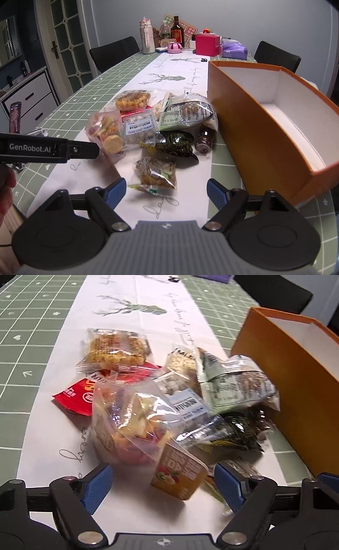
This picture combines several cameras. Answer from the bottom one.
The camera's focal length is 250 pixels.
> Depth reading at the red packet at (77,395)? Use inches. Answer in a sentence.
The distance between the lens and the red packet at (77,395) is 10.5 inches.
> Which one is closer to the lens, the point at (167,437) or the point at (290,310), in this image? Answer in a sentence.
Between the point at (167,437) and the point at (290,310), the one closer to the camera is the point at (167,437).
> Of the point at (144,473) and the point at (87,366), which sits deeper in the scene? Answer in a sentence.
In this photo, of the point at (144,473) and the point at (87,366), the more distant one is the point at (87,366).
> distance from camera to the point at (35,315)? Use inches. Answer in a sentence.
From the lens, the point at (35,315) is about 15.4 inches away.
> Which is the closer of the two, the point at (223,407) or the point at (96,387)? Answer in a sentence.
From the camera's viewpoint, the closer of the point at (223,407) and the point at (96,387) is the point at (96,387).
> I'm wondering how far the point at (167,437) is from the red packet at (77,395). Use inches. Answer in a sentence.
The vector from the red packet at (77,395) to the point at (167,437) has a length of 5.0 inches.
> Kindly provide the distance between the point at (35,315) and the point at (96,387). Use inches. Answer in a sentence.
Taking depth into account, the point at (35,315) and the point at (96,387) are 11.8 inches apart.
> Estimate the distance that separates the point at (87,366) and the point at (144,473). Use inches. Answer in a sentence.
Taking depth into account, the point at (87,366) and the point at (144,473) are 6.4 inches apart.
